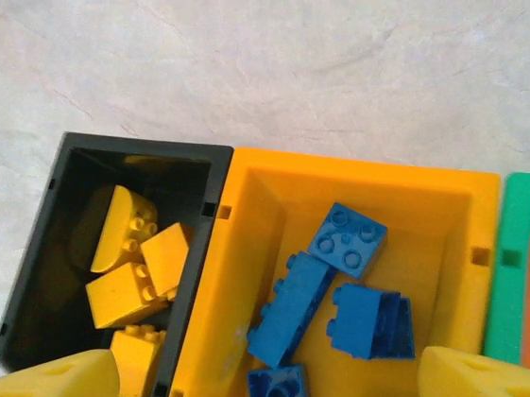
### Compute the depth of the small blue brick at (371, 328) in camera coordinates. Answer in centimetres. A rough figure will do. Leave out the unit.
17

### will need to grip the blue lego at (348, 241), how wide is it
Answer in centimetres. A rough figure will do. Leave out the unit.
3

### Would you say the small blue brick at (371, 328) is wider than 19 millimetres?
yes

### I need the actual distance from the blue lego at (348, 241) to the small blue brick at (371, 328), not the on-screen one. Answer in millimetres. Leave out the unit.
47

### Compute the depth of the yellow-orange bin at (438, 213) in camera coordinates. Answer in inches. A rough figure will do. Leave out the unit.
7

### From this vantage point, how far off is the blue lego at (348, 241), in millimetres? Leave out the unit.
196

